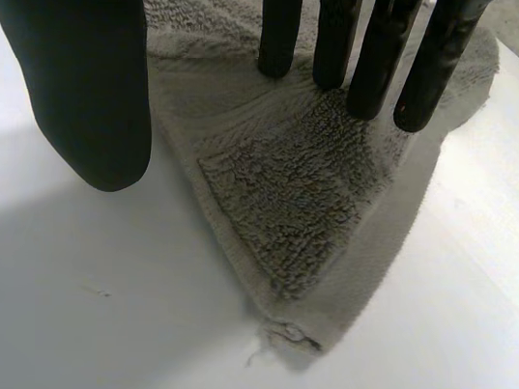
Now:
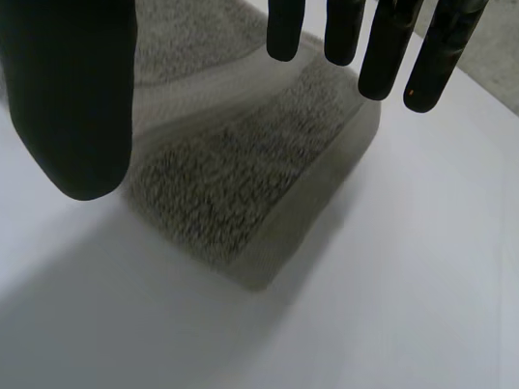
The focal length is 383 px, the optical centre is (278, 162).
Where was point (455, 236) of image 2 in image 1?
out of view
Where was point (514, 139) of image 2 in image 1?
out of view
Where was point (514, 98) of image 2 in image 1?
out of view
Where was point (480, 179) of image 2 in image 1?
out of view
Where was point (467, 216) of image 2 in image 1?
out of view
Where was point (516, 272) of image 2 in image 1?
out of view
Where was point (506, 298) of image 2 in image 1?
out of view
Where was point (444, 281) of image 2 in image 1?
out of view
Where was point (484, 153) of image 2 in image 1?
out of view
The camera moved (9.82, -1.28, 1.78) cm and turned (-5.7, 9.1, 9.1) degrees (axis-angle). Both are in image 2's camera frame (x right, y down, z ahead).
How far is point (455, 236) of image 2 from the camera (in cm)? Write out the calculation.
In image 1: out of view, so can't triangulate
Estimated depth ≈ 26.3 cm
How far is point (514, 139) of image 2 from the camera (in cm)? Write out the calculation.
In image 1: out of view, so can't triangulate
Estimated depth ≈ 47.8 cm
